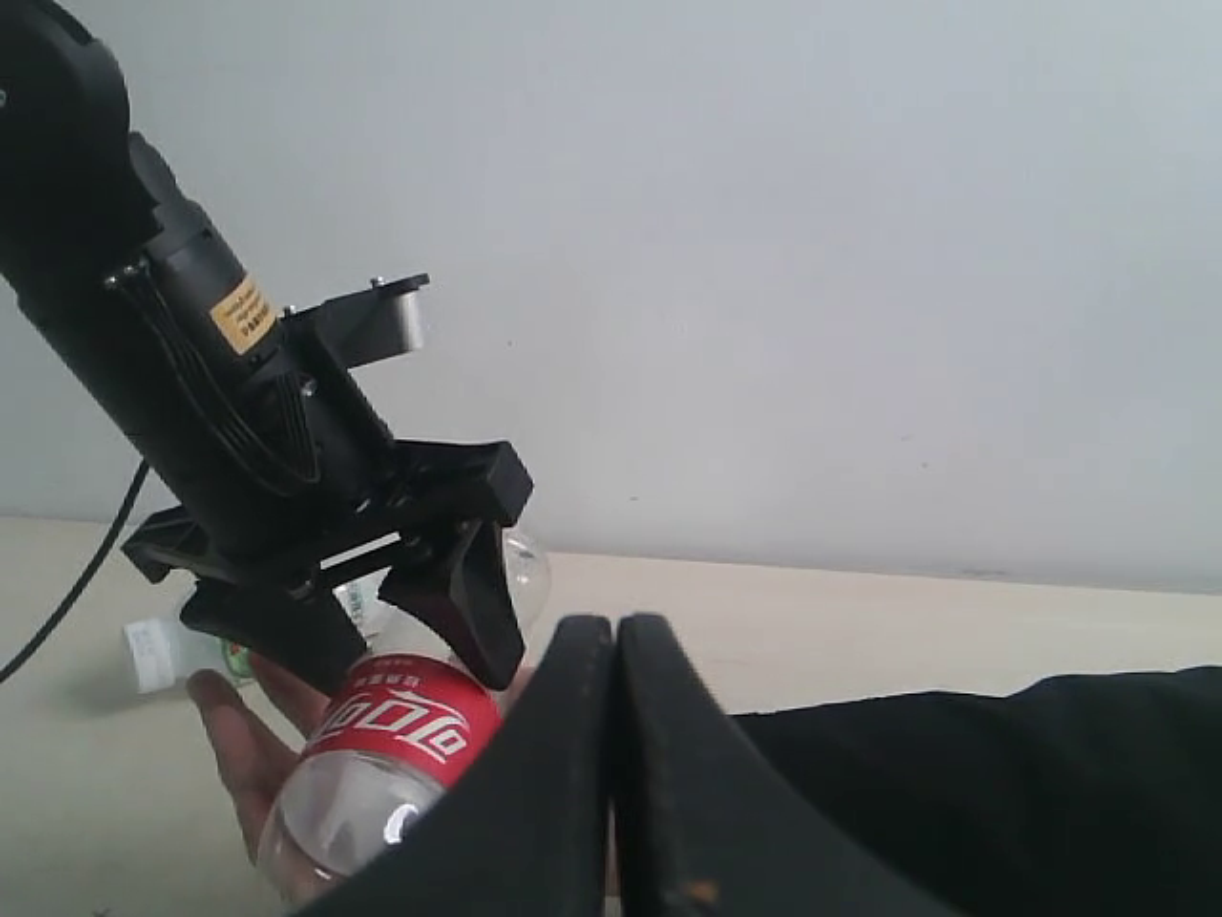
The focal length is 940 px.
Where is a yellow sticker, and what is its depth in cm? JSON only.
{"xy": [237, 308], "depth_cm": 27.4}
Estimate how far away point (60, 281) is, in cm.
25.0
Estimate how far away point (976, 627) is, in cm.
61.6
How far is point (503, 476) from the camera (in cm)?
30.8
